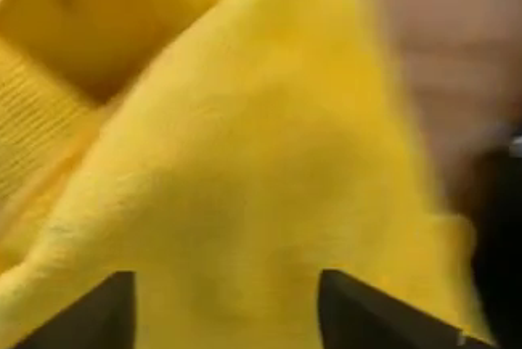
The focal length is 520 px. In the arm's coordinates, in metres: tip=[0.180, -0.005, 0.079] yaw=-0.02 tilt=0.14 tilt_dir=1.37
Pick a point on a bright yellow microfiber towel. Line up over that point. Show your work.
Bright yellow microfiber towel: pixel (204, 163)
Where the gripper would land: (206, 197)
Gap right in the picture ≈ -0.005 m
Gap up in the picture ≈ 0.025 m
Picture right, in the arm's axes = (cos(yaw), sin(yaw)) = (cos(-0.02), sin(-0.02)) = (1.000, -0.020)
Picture up, in the arm's axes = (-sin(yaw), cos(yaw)) = (0.020, 1.000)
Move = gap right × picture right + gap up × picture up = -0.005 × (1.000, -0.020) + 0.025 × (0.020, 1.000) = (-0.005, 0.025) m
Target = tip + move = (0.180, -0.005) + (-0.005, 0.025) = (0.175, 0.020) m
Length of the move = √((-0.005)² + 0.025²) = 0.025 m
Already lined up (within 0.02 m)? 0.025 ≥ 0.02, so no
